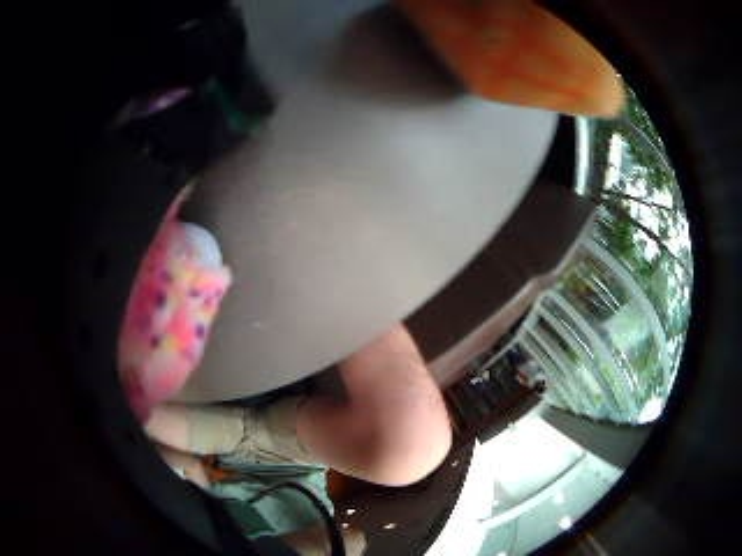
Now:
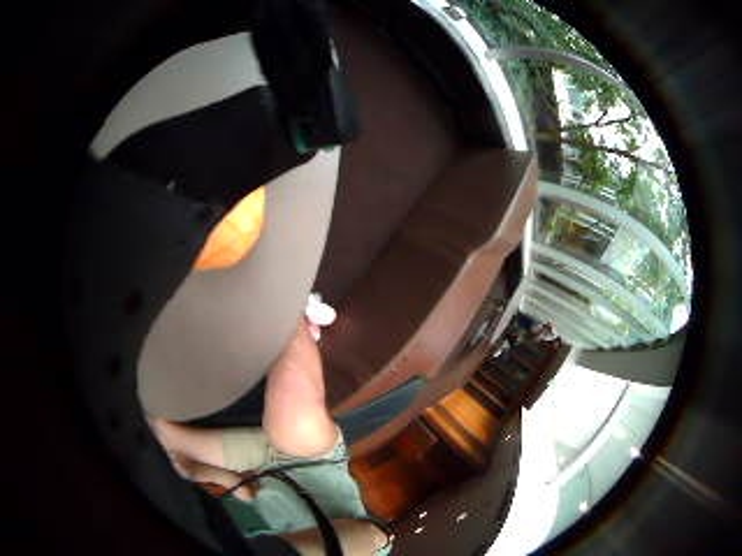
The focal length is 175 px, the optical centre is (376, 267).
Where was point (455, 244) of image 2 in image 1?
[514, 265]
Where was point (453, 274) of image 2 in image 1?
[508, 295]
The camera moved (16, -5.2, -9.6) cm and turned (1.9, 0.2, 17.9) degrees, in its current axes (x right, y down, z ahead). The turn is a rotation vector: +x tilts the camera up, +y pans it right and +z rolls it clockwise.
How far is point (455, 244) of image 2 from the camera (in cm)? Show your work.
Same point in image 1: (514, 265)
Lens distortion: too large to triangulate
Depth ≈ 59.8 cm
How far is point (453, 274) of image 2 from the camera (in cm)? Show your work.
Same point in image 1: (508, 295)
Lens distortion: too large to triangulate
Depth ≈ 55.2 cm
